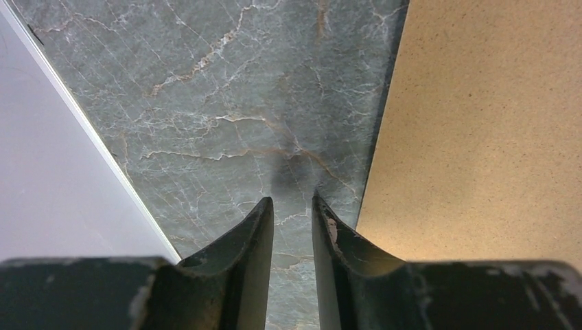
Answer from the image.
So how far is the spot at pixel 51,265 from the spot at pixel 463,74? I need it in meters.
That's roughly 0.108m.
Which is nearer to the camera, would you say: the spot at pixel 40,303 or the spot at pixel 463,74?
The spot at pixel 40,303 is the nearer one.
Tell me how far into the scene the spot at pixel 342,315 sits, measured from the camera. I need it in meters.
The camera is 0.060m from the spot at pixel 342,315.
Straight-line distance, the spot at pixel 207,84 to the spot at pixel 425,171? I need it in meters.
Just about 0.098m.
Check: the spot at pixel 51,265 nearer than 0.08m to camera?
yep
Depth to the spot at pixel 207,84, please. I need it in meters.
0.127m.
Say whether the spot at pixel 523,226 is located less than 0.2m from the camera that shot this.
yep
